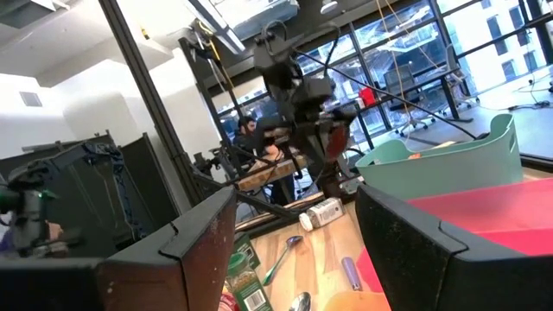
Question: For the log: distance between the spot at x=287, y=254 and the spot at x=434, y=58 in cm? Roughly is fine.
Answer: 434

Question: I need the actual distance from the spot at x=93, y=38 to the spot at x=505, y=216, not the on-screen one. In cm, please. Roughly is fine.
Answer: 410

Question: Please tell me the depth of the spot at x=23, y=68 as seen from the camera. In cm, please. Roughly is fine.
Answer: 331

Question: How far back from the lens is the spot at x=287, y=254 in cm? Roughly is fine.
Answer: 62

